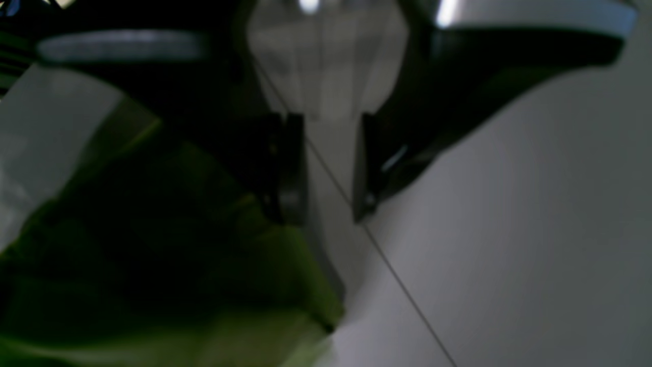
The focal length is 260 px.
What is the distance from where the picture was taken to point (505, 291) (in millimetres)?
164

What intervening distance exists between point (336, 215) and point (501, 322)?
0.385ft

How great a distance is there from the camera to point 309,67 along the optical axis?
16.5 centimetres

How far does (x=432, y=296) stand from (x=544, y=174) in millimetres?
98

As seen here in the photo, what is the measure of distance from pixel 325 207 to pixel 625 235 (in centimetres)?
18.4

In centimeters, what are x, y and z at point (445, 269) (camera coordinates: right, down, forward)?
(7.4, 5.4, 16.5)

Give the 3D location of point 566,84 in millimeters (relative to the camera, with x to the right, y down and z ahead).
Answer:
(140, -57, 158)

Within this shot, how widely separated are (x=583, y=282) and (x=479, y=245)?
66mm

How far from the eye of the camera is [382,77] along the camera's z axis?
0.163 metres

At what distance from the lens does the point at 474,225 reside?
0.537ft

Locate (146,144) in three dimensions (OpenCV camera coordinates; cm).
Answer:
(-11.3, -2.4, 17.2)

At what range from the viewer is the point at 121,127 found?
172mm

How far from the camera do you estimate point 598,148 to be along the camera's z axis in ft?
0.520

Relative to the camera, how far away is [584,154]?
0.159 metres

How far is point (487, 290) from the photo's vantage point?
0.165 metres

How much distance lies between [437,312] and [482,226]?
0.196 ft

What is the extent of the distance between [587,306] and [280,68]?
23.9 centimetres

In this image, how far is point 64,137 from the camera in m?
0.175
